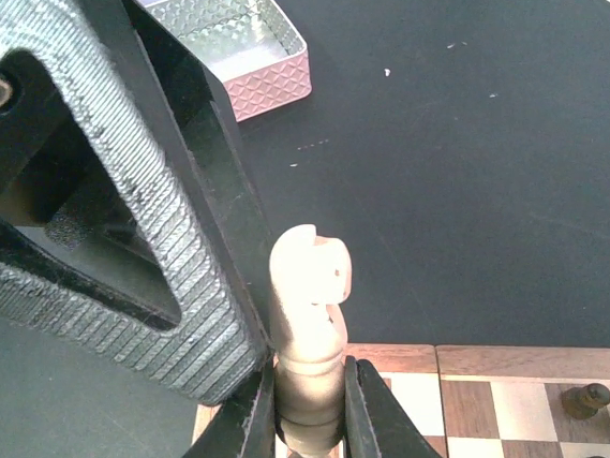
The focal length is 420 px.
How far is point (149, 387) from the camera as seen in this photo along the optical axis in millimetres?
281

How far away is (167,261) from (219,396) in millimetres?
25

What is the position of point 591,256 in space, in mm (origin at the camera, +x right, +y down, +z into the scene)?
(208, 20, 305)

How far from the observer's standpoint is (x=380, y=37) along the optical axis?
1.564 feet

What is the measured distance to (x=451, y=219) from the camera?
0.334m

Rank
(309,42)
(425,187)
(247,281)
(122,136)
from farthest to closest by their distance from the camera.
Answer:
(309,42) → (425,187) → (247,281) → (122,136)

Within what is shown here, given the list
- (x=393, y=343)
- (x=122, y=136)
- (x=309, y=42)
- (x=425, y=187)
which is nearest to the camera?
(x=122, y=136)

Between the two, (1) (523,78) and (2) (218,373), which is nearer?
(2) (218,373)

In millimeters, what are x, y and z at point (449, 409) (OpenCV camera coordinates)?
(82, 102, 235)

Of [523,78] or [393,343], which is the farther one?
[523,78]

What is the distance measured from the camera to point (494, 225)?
1.073ft

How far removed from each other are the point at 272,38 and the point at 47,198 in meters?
0.429

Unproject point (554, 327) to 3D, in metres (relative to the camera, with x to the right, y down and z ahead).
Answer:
(0.167, 0.066, 0.280)

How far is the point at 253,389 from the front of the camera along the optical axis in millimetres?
74

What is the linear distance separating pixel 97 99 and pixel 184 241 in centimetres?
2.5

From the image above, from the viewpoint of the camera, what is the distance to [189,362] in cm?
7.0

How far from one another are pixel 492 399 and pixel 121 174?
242 millimetres

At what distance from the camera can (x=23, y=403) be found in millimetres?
281

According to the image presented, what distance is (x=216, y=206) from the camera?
0.352 ft

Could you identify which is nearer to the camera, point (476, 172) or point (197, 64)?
point (197, 64)

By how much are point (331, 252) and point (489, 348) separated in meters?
0.215

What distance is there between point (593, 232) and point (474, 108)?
153mm

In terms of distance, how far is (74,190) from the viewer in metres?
0.117
